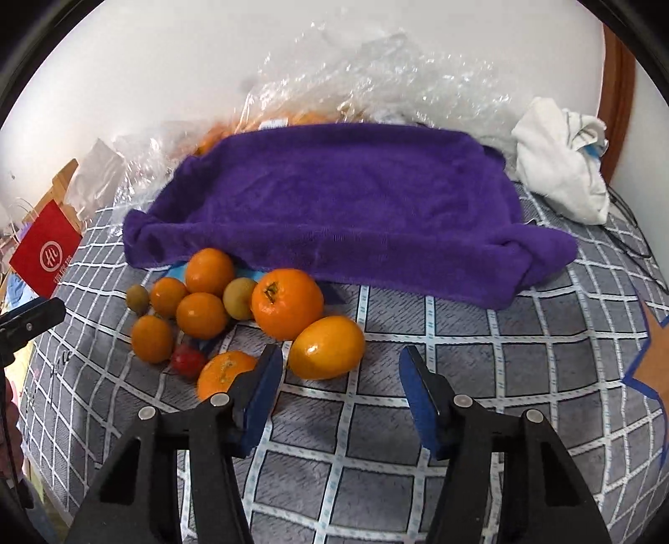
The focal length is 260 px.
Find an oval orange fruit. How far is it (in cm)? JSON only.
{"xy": [326, 354], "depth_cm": 12.2}
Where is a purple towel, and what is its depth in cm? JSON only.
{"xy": [335, 201], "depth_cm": 22.5}
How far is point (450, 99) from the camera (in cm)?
28.8
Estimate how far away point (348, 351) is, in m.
0.123
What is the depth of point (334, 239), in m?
0.154
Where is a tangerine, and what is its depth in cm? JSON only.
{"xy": [224, 373], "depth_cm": 11.5}
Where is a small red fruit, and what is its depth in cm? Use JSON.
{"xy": [188, 361], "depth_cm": 13.4}
